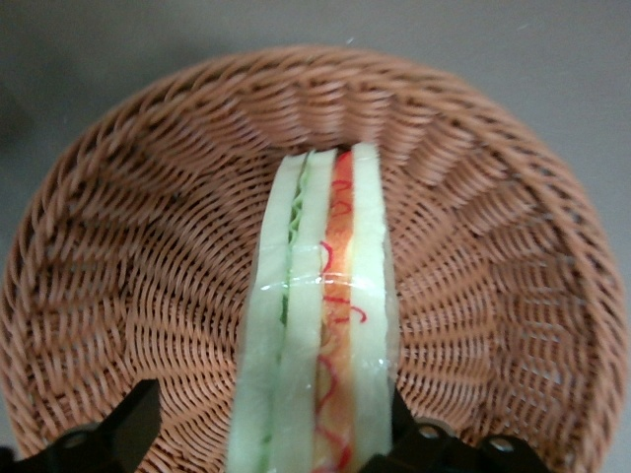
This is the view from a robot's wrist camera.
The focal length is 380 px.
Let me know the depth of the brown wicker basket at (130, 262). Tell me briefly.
About 210 mm.

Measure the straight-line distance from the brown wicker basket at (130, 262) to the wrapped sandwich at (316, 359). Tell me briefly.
Approximately 134 mm.

